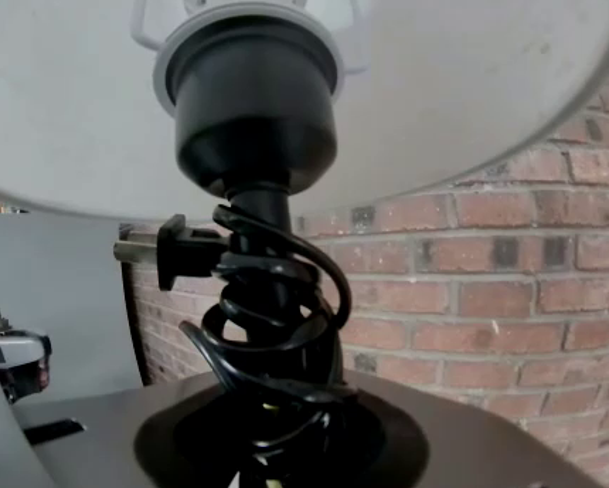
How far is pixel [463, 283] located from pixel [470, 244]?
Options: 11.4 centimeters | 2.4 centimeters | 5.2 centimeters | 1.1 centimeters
5.2 centimeters
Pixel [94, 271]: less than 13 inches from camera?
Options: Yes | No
No
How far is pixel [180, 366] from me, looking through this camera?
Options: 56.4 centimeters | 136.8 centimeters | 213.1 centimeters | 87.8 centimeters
56.4 centimeters
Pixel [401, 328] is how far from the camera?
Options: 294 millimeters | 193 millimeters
294 millimeters
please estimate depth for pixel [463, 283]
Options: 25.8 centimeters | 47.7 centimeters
25.8 centimeters
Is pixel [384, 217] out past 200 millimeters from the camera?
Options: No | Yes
Yes
